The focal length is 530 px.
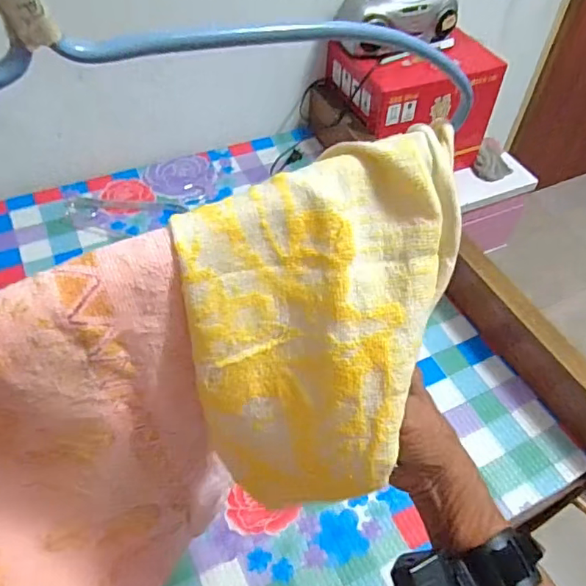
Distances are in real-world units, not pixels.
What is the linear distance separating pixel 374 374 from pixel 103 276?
15.6 centimetres

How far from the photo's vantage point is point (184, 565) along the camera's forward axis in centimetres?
71.7

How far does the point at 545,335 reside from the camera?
32.07 inches

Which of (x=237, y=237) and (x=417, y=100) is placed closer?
(x=237, y=237)

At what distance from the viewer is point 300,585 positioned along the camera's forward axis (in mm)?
699

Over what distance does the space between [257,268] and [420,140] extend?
0.387 feet

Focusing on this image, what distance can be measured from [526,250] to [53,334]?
5.497ft

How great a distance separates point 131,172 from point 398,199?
1.046 meters

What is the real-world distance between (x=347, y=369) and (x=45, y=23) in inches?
8.47

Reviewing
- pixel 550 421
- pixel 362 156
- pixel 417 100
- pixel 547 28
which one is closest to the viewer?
pixel 362 156

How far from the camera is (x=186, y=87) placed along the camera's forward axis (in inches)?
48.32

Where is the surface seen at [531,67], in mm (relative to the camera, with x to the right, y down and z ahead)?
(679, -642, 1498)

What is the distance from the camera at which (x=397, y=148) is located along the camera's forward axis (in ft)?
0.989

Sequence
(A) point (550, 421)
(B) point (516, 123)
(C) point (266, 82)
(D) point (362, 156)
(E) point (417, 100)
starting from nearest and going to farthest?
1. (D) point (362, 156)
2. (A) point (550, 421)
3. (E) point (417, 100)
4. (C) point (266, 82)
5. (B) point (516, 123)

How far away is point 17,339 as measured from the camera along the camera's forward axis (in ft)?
0.865

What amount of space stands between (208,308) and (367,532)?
57.5cm

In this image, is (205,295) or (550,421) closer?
(205,295)

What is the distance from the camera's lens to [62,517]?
418 mm

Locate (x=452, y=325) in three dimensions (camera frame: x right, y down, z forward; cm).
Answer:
(29.7, 6.0, 97.3)

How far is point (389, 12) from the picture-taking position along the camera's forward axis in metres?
1.099

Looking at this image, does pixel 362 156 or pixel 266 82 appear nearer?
pixel 362 156

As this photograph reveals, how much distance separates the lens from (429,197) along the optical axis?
0.300 m

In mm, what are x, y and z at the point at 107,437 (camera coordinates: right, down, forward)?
(-119, 94, 350)
